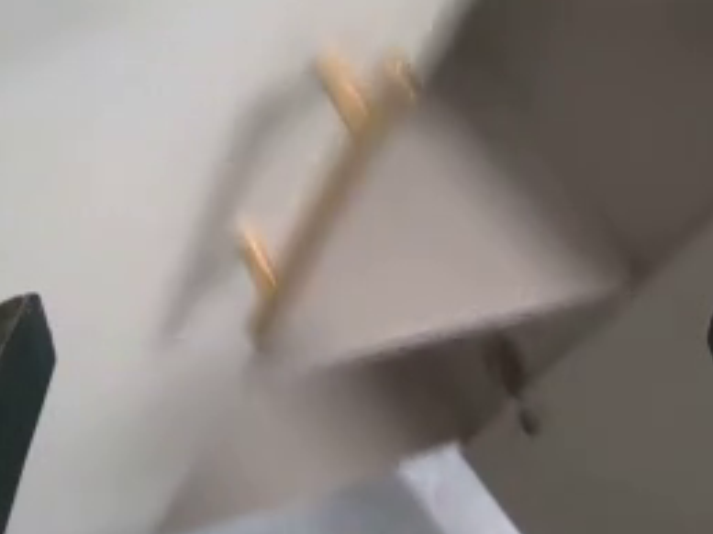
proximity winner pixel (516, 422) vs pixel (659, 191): Pixel (659, 191)
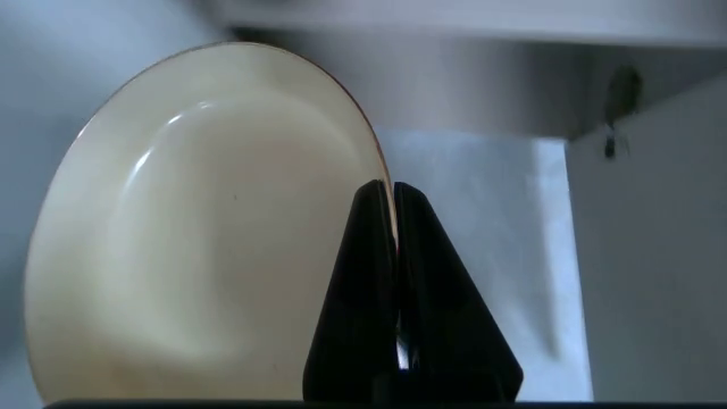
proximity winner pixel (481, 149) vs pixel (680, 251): Pixel (680, 251)
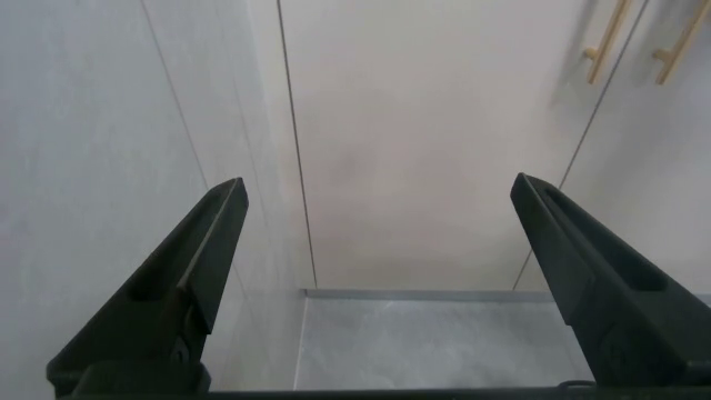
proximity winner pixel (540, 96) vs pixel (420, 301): Pixel (540, 96)
